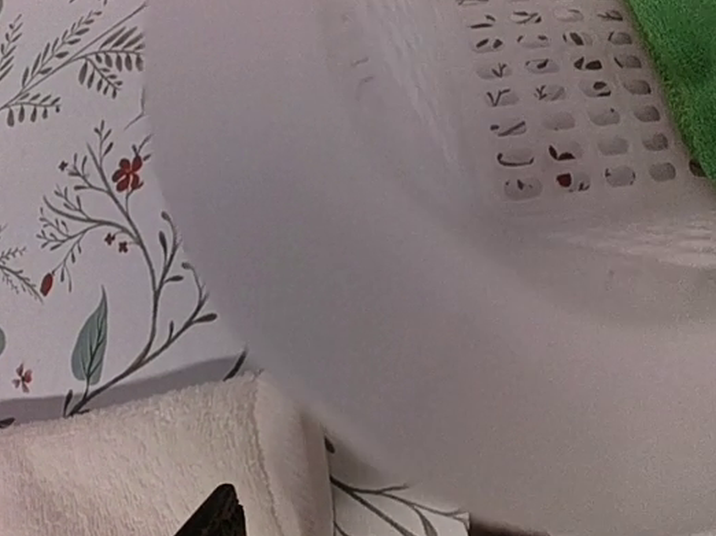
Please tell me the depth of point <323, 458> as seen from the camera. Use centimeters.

12cm

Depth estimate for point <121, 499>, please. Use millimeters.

126mm

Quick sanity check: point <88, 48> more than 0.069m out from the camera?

Yes

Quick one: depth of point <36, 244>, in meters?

0.15m

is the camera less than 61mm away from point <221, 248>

No

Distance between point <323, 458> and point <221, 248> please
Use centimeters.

7cm

